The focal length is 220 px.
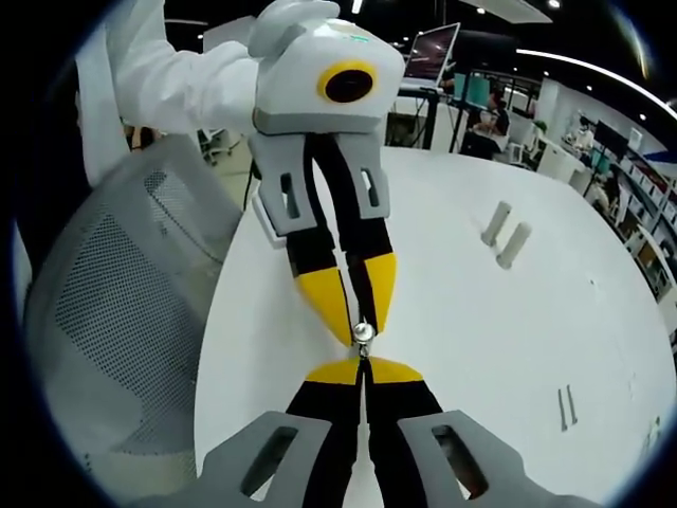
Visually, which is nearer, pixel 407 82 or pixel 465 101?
pixel 407 82

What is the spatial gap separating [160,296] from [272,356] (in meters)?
0.135

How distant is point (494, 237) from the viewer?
273mm

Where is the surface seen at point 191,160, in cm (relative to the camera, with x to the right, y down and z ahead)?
(-21.8, -13.5, 22.6)

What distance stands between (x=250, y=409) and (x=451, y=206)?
1.251 ft

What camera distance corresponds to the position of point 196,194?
235 millimetres

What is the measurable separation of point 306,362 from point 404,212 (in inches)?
9.68

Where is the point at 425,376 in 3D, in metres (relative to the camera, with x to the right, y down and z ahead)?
(0.061, 0.097, 0.163)

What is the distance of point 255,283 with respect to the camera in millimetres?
224

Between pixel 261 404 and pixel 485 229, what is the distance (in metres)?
0.363

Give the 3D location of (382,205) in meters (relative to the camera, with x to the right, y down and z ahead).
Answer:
(0.018, -0.033, 0.134)

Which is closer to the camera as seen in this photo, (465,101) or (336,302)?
(336,302)

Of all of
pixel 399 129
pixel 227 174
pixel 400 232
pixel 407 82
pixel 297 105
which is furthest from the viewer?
pixel 227 174

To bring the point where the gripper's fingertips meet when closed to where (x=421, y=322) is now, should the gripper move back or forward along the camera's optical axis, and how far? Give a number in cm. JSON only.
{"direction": "forward", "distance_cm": 7.4}

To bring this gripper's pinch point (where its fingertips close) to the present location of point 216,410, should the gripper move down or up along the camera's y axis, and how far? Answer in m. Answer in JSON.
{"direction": "down", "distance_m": 0.063}

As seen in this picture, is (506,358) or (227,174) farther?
(227,174)

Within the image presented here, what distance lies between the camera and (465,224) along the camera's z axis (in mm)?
310

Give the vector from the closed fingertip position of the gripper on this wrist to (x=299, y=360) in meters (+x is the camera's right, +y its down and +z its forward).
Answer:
(-0.048, 0.022, 0.046)

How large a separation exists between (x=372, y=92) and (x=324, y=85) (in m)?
0.026

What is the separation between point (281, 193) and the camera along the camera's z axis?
109 mm

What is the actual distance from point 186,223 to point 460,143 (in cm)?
224.6

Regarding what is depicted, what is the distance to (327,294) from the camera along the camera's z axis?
11.3 centimetres

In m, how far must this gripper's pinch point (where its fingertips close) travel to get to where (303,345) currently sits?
0.073

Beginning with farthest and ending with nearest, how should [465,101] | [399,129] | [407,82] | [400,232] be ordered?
[399,129], [465,101], [407,82], [400,232]

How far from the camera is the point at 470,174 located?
0.455 metres

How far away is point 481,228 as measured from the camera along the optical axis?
1.009 feet

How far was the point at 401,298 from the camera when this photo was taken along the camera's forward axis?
217 millimetres
